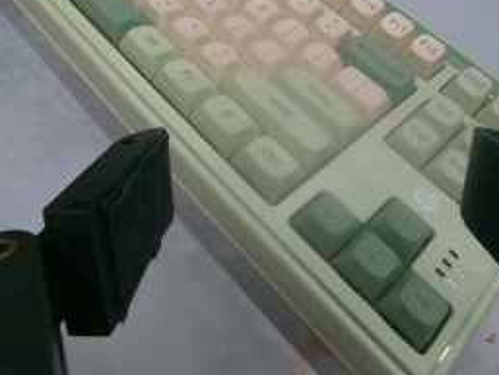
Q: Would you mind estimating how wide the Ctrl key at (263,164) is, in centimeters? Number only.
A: 2.2
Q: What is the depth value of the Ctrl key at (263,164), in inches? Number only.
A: 5.8
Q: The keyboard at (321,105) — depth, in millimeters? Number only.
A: 169
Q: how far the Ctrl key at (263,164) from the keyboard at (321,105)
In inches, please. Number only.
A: 1.5
